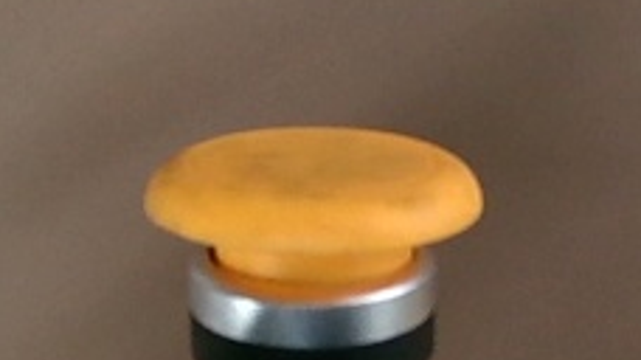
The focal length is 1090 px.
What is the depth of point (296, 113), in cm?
49.7
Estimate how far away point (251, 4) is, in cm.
48.4
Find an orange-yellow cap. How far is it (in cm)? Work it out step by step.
Pixel: (302, 201)
Edge pixels: (147, 206), (479, 206)
Size in the image = 479 - 147 = 332 px
Actual size ≈ 4.2 cm
Depth = focal length · actual size / size in the image = 1090 · 4.2 / 332 = 13.8 cm
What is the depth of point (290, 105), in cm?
49.6
